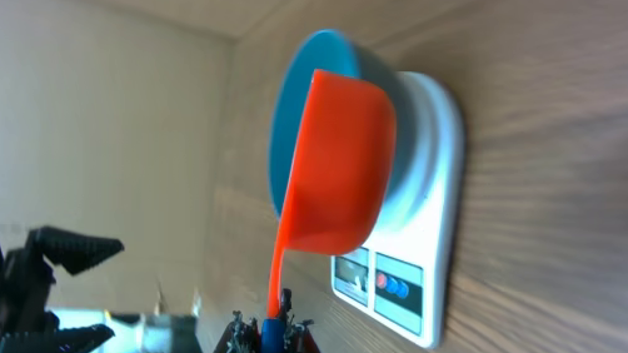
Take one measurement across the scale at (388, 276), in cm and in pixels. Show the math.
Physical size ~ 21.3 cm
Opposite edges: (382, 323), (414, 73)
Size in pixels = sqrt((414 - 382)**2 + (323 - 73)**2) = 252 px
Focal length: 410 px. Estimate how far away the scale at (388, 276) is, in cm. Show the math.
Distance = focal length * physical size / size in pixels = 410 * 21.3 / 252 = 34.7 cm
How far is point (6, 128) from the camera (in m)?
0.91
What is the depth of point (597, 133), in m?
0.22
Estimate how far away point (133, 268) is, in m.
1.08
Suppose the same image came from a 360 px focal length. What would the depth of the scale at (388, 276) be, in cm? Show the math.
Distance = focal length * physical size / size in pixels = 360 * 21.3 / 252 = 30.4 cm
